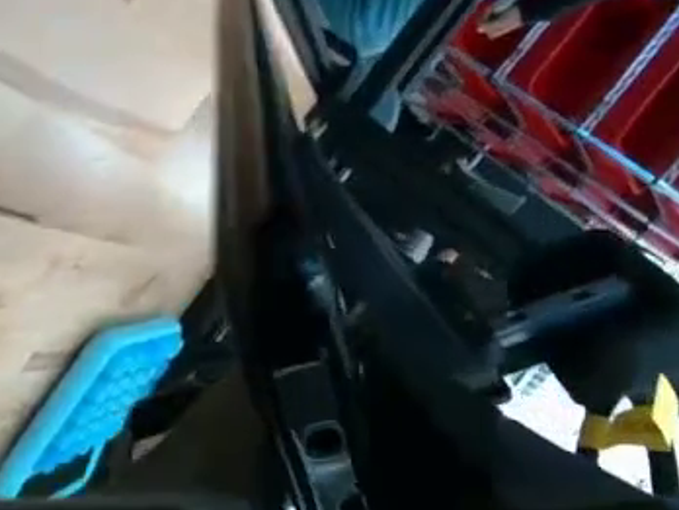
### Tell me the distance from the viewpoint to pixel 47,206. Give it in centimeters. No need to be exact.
23 centimeters

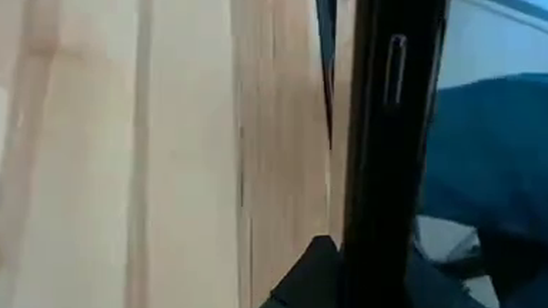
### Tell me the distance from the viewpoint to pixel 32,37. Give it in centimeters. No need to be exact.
19 centimeters

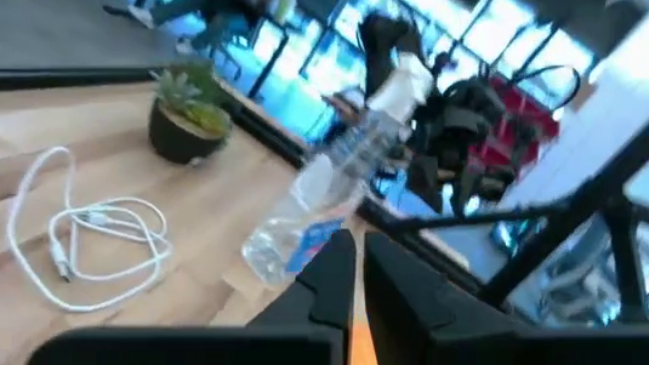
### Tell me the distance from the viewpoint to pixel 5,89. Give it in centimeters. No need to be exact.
44 centimeters

